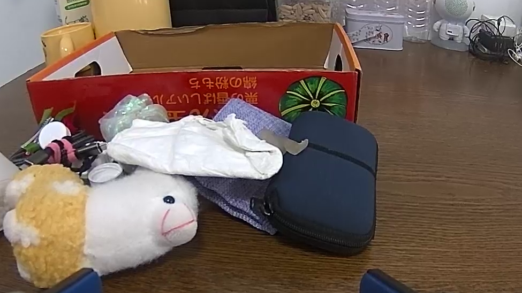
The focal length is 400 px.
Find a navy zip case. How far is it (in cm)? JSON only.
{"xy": [322, 196], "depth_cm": 23.8}
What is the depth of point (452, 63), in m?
0.59
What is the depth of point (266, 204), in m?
0.24
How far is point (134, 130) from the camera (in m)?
0.27
